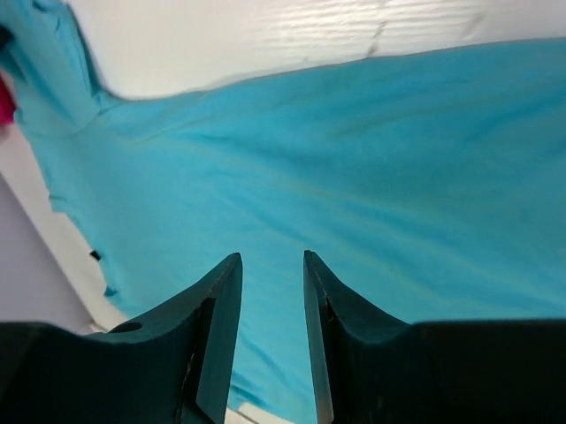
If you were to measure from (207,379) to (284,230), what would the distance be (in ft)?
0.61

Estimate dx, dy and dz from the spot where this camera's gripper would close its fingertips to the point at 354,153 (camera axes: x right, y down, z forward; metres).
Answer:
(0.045, -0.055, 0.053)

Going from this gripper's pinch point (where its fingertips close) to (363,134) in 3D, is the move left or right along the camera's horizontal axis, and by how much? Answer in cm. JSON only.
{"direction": "right", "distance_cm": 4.8}

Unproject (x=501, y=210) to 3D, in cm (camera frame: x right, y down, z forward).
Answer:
(10.8, -0.2, 17.2)

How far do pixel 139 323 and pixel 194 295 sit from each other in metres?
0.02

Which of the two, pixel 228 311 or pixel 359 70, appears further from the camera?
pixel 359 70

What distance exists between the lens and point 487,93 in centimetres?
15.0

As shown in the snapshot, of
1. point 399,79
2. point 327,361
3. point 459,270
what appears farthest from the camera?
point 459,270

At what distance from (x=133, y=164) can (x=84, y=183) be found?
126 mm

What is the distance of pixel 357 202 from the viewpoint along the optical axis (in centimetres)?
21.6

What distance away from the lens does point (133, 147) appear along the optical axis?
12.66 inches

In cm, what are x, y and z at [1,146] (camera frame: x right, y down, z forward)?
(-41.8, -10.1, 51.0)

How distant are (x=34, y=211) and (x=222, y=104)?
516mm

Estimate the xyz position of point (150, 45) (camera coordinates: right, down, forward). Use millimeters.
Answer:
(-96, -121, 248)

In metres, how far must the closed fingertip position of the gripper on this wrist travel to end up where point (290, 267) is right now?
0.14

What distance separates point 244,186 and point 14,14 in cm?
28.0

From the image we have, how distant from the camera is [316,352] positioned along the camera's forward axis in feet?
0.31

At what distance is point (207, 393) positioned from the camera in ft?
0.27

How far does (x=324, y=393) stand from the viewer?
7.7cm

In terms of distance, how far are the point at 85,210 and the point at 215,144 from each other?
0.30 metres

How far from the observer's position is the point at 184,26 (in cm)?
22.3

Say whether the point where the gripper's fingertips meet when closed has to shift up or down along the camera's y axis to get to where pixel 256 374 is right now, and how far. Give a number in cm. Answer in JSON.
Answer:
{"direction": "down", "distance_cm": 18.0}

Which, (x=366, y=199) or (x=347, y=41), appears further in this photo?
(x=366, y=199)

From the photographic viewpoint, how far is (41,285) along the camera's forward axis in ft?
2.26

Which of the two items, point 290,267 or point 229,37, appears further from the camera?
point 290,267

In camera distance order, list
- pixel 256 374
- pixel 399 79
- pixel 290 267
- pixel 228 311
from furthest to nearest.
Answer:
1. pixel 256 374
2. pixel 290 267
3. pixel 399 79
4. pixel 228 311

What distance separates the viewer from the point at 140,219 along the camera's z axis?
38.7 cm
